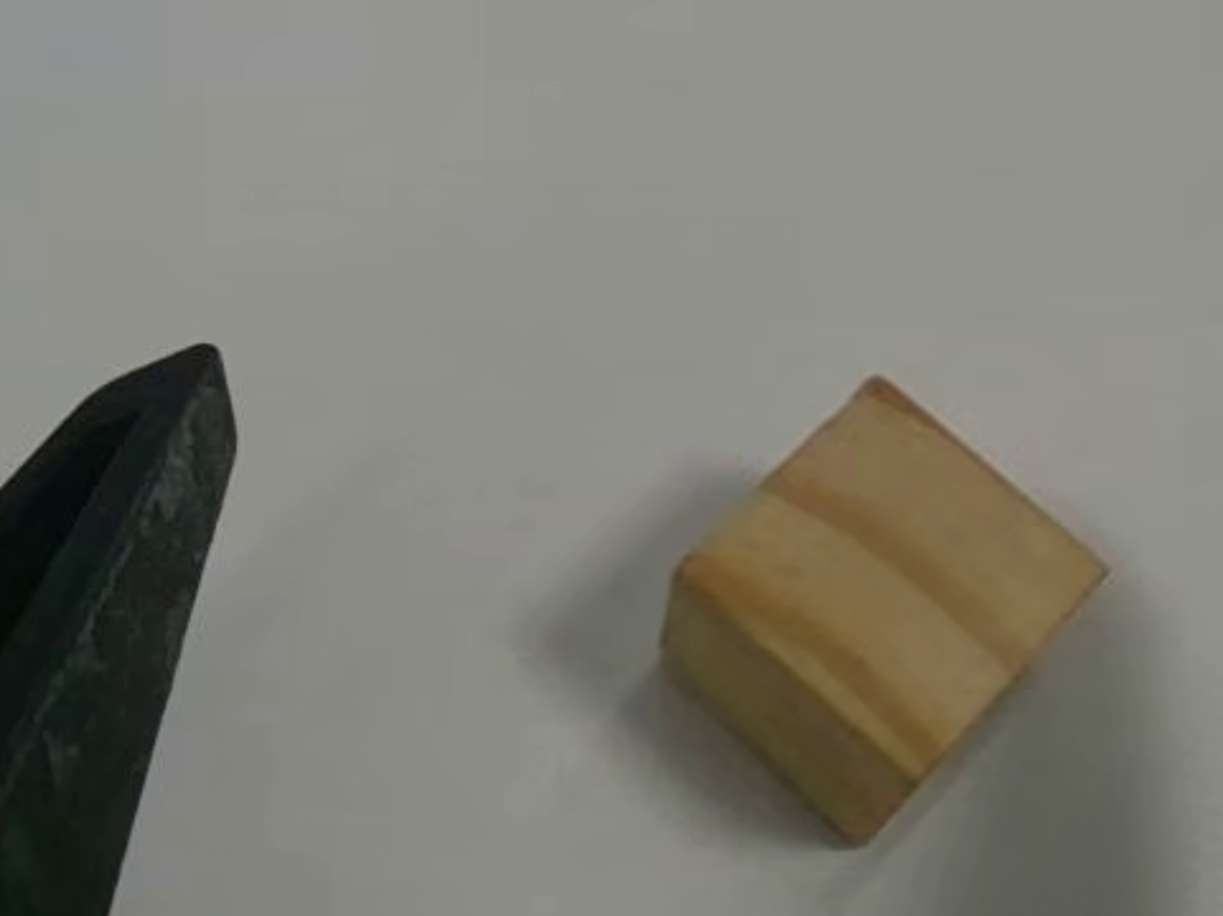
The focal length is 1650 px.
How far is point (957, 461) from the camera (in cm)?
13.4
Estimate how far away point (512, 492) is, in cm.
15.8
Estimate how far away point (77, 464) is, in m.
0.10
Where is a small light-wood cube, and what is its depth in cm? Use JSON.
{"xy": [891, 581], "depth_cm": 12.9}
